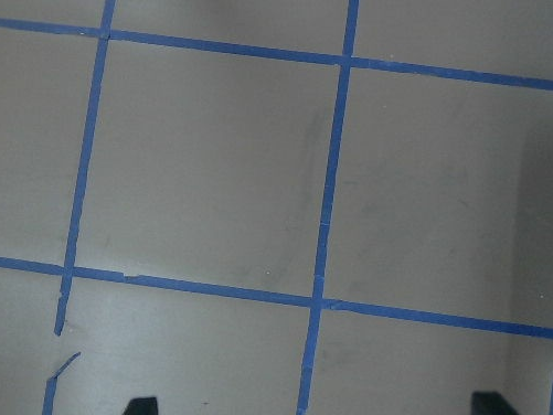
Question: Estimate the camera's range to the spot at pixel (295,108). In inches, please. Number only.
Answer: 19.8

Question: camera to the spot at pixel (18,11) distance pls
In inches, please. Number only.
Answer: 20.4

Question: need distance the spot at pixel (18,11) to the spot at pixel (17,148)
In inches, please. Number only.
Answer: 5.5

Question: What's the depth of the spot at pixel (17,148) in this frame in inches? Number only.
Answer: 20.1

Question: depth of the spot at pixel (141,50)
In inches, please. Number only.
Answer: 20.2

Question: What's the depth to the spot at pixel (34,274) in inches? Number only.
Answer: 19.8

Question: Find the depth of the spot at pixel (333,342). In inches, please. Number only.
Answer: 19.3

